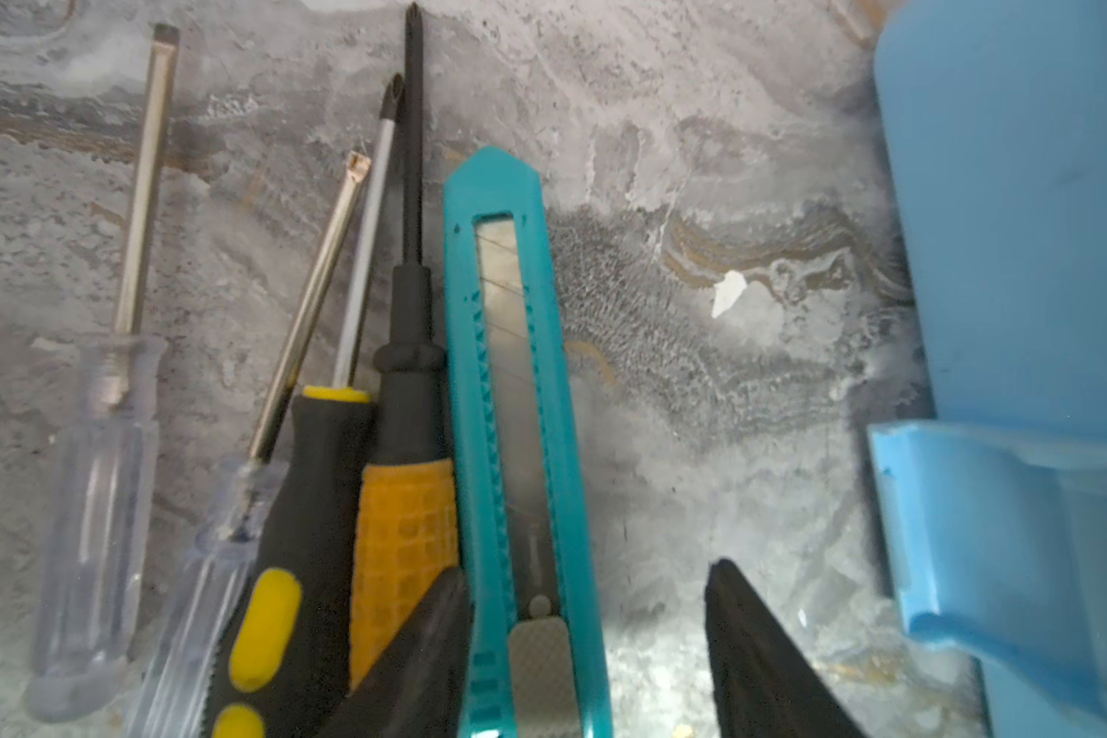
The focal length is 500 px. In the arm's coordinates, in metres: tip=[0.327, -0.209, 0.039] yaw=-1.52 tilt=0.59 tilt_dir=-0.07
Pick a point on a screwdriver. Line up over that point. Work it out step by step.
Screwdriver: at (97, 530)
Going straight down, the gripper lands at: (575, 565)
Gap right in the image ≈ -0.103 m
Gap up in the image ≈ 0.009 m
Image right, in the arm's axes = (cos(yaw), sin(yaw)) = (cos(-1.52), sin(-1.52)) = (0.051, -0.999)
Image up, in the arm's axes = (-sin(yaw), cos(yaw)) = (0.999, 0.051)
Move = gap right · image right + gap up · image up = -0.103 · (0.051, -0.999) + 0.009 · (0.999, 0.051) = (0.004, 0.103) m
Target = tip + move = (0.327, -0.209) + (0.004, 0.103) = (0.331, -0.106) m
Length of the move = √(0.004² + 0.103²) = 0.103 m
Lined up before moving (within 0.02 m)? 0.103 ≥ 0.02, so no
